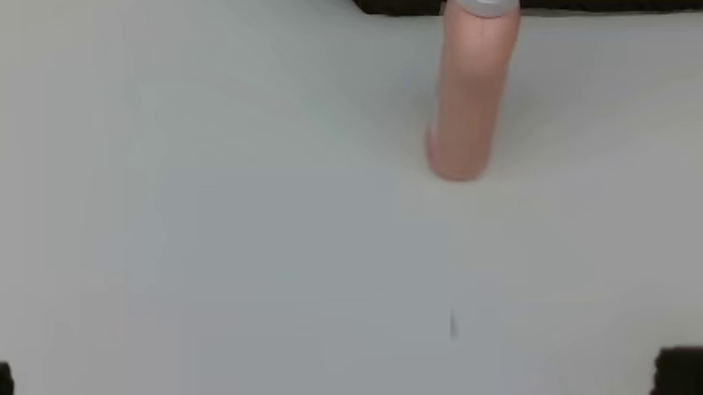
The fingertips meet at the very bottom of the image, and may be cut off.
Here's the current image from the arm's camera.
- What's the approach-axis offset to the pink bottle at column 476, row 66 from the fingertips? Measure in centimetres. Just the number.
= 28.7
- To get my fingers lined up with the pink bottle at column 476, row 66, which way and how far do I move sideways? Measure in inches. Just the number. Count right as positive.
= +2.8
